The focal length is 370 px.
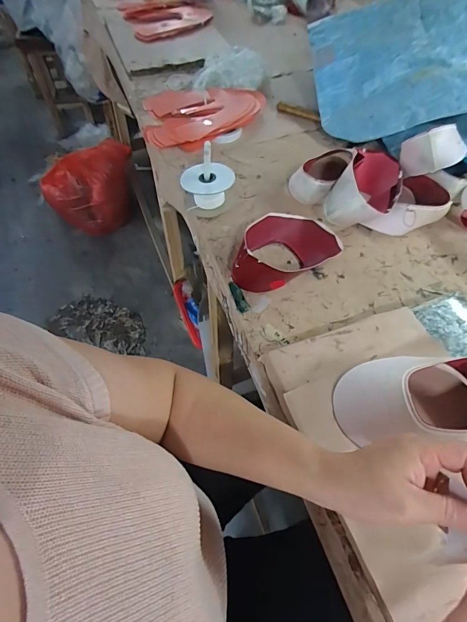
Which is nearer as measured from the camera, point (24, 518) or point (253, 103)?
point (24, 518)

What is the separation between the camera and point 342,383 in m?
0.441

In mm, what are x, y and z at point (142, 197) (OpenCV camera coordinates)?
(-381, -475, 1538)

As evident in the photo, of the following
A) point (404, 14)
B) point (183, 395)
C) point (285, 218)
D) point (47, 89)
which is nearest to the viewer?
point (183, 395)

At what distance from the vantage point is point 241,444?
0.337 metres

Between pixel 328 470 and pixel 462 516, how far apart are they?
95 millimetres

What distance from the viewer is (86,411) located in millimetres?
267

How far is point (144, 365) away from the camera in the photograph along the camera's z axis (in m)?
0.377

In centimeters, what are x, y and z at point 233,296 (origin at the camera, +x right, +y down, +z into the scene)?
(0.0, -2.2, 54.4)

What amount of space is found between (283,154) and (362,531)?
25.81 inches

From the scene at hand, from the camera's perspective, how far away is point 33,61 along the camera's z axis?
180.7 centimetres

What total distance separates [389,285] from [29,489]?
51.7 cm

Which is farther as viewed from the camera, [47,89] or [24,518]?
[47,89]

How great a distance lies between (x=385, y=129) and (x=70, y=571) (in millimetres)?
810

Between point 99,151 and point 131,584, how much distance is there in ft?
4.960

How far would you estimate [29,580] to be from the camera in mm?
185

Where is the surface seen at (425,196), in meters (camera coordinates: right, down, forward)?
(0.334, -0.200, 0.640)

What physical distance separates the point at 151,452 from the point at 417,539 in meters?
0.254

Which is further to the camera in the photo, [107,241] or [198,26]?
[107,241]

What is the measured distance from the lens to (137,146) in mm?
1692

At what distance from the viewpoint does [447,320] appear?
501mm

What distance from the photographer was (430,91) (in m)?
0.695

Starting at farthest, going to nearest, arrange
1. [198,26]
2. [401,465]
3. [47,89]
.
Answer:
[47,89]
[198,26]
[401,465]
